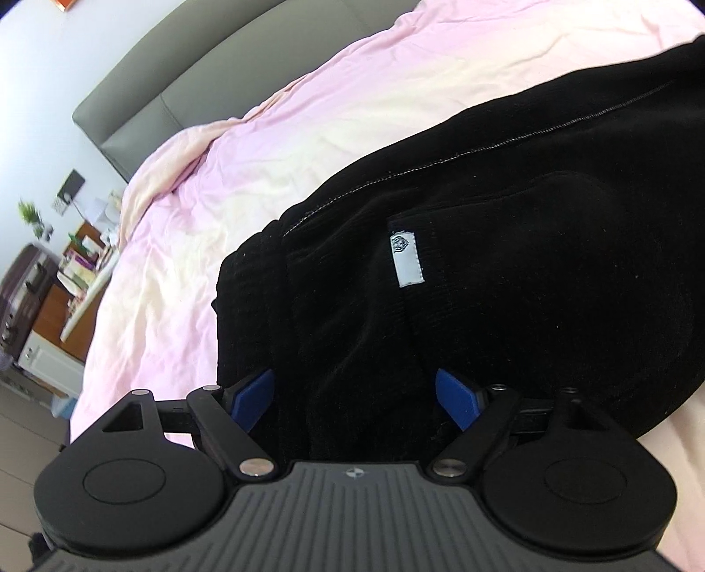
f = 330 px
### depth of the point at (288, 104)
I'd say 577 mm.

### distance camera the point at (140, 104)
I'd estimate 777 mm.

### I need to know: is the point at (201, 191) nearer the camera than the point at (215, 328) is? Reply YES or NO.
NO.

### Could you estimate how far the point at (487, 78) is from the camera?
Roughly 321 mm.

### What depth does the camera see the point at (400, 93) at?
381 mm.

